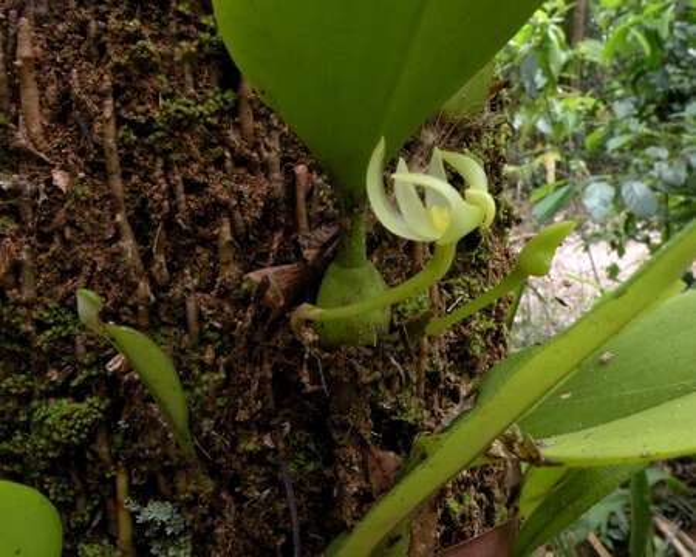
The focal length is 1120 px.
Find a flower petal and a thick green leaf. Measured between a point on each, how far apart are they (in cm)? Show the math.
Flower petal: at (382, 198), depth ≈ 24.9 cm
Thick green leaf: at (144, 365), depth ≈ 26.0 cm
Gap in the image plane ≈ 6.7 cm
Depth gap = 26.0 - 24.9 = 1.1 cm
Straight-line distance = sqrt(gap in the image plane^2 + depth gap^2) = sqrt(6.7^2 + 1.1^2) = 6.8 cm
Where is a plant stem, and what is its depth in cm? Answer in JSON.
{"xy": [392, 293], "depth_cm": 25.9}
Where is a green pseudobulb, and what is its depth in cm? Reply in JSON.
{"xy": [347, 294], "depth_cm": 27.0}
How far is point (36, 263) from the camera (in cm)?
28.9
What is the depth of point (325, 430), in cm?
29.9
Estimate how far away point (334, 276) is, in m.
0.272
